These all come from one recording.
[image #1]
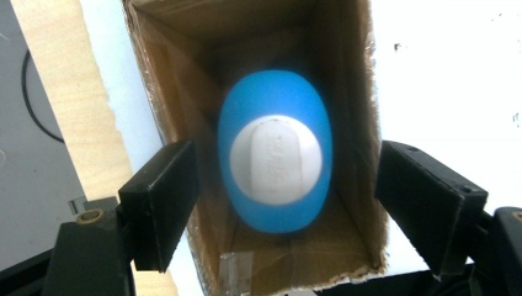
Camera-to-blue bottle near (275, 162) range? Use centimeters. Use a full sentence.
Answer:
Measured from the camera, the blue bottle near (275, 162) is 9.1 centimeters away.
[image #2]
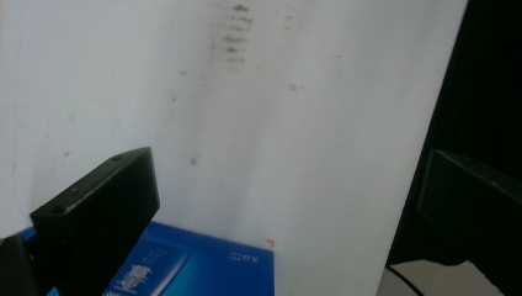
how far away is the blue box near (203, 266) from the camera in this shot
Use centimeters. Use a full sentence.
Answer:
The camera's distance to the blue box near (203, 266) comes out to 26.5 centimeters.
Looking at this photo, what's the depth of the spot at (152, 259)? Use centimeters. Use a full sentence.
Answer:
Measured from the camera, the spot at (152, 259) is 25.7 centimeters away.
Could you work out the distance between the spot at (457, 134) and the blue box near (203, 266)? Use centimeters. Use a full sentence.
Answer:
The real-world distance between the spot at (457, 134) and the blue box near (203, 266) is approximately 32.8 centimeters.
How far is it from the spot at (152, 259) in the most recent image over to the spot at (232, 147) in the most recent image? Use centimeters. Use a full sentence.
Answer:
distance from the spot at (152, 259) in the most recent image to the spot at (232, 147) in the most recent image is roughly 14.1 centimeters
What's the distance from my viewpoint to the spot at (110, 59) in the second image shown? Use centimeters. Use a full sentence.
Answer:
The camera sees the spot at (110, 59) in the second image shown at a depth of 30.3 centimeters.
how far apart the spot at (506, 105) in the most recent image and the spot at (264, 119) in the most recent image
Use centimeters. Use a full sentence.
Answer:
distance from the spot at (506, 105) in the most recent image to the spot at (264, 119) in the most recent image is roughly 28.7 centimeters
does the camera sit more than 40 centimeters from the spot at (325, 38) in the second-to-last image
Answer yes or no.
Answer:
no
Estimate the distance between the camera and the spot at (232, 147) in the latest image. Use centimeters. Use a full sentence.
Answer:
Seen from the camera, the spot at (232, 147) in the latest image lies at a depth of 31.2 centimeters.
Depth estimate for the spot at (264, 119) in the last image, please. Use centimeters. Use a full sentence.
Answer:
The camera is separated from the spot at (264, 119) in the last image by 30.7 centimeters.
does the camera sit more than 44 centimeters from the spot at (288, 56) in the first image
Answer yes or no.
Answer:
no
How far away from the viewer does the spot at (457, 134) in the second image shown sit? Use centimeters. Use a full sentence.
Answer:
The range from the camera to the spot at (457, 134) in the second image shown is 32.0 centimeters.
